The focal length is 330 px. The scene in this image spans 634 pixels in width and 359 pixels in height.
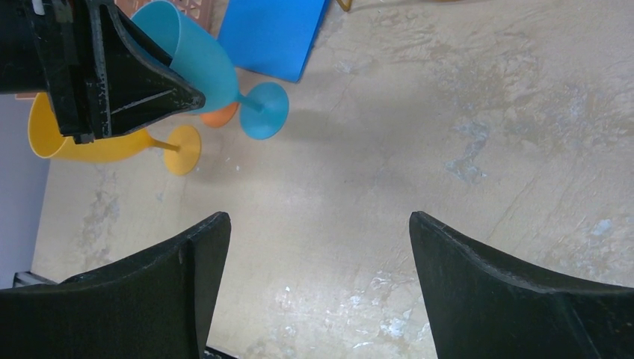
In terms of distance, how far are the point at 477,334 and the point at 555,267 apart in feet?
0.767

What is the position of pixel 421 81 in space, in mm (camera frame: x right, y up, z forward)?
(100, 106, 329)

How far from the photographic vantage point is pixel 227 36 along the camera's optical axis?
451mm

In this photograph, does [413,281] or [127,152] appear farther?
[127,152]

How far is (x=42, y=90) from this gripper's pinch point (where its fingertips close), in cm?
17.6

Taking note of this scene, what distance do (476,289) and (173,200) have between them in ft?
1.519

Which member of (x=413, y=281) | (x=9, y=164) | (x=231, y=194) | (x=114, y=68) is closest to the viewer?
(x=114, y=68)

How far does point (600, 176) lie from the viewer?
0.257m

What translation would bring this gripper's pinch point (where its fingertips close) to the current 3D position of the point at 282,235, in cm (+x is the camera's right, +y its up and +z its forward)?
(-4.6, -4.4, 23.2)

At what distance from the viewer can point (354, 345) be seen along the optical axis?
330 millimetres

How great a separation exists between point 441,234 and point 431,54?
270mm

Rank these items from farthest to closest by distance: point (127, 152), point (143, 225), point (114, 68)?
point (143, 225) > point (127, 152) > point (114, 68)

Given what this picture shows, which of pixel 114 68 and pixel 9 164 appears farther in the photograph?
pixel 9 164

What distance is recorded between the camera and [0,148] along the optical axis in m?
0.590

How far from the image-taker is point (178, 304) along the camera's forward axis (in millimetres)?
95

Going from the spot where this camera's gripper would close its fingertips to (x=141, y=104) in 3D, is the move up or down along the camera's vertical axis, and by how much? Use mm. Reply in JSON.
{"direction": "up", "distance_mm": 72}

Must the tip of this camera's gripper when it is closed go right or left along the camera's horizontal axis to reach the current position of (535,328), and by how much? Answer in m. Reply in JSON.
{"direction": "right", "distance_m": 0.043}

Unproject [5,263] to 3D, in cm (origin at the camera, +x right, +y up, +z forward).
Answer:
(-60.5, -15.0, 61.3)

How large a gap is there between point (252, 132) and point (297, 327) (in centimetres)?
24.0

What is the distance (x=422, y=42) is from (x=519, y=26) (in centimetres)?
8.7

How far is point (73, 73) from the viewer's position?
0.182m

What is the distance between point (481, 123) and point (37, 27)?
0.319 m

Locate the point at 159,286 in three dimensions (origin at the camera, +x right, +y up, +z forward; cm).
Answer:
(-4.3, -2.7, 8.5)

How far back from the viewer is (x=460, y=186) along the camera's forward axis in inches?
11.89

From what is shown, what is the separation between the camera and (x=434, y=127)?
31.9cm

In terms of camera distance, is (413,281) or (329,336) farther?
(329,336)

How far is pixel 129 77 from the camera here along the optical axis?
207 mm
